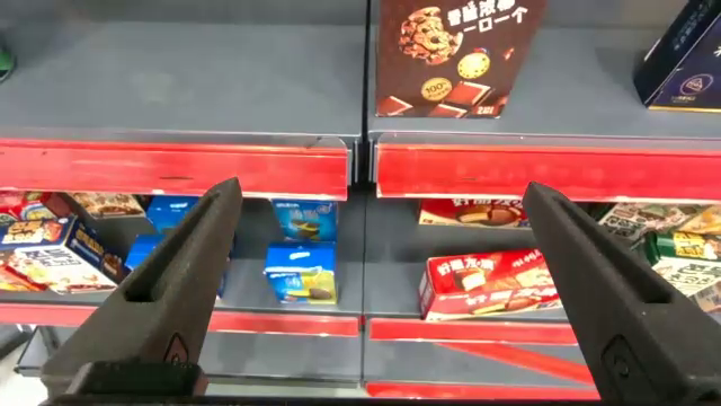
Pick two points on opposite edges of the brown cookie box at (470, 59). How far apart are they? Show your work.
Actual size ≈ 9.0 cm
Opposite edges: (376, 59), (523, 59)
Size in the image = 523 - 376 = 147 px
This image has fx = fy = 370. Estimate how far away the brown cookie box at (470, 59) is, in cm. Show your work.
Depth = focal length × actual size / size in the image = 370 × 9.0 / 147 = 22.7 cm
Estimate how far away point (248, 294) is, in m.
0.615
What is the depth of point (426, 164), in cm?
26.5
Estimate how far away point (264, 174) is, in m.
0.285
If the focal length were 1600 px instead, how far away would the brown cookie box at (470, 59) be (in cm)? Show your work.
Depth = focal length × actual size / size in the image = 1600 × 9.0 / 147 = 98.0 cm
